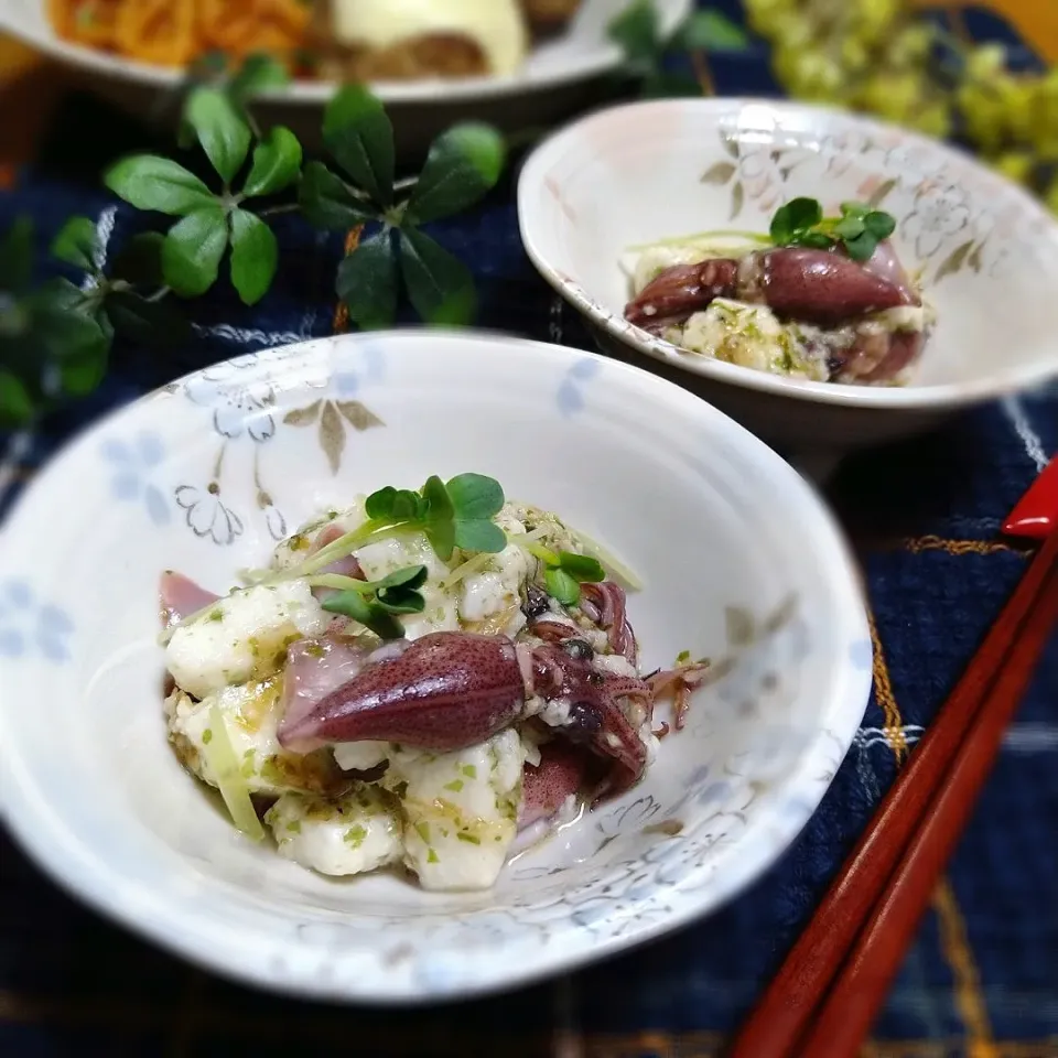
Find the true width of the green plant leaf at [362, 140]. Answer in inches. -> 0.5 inches
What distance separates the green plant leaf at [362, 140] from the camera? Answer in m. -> 0.296 meters
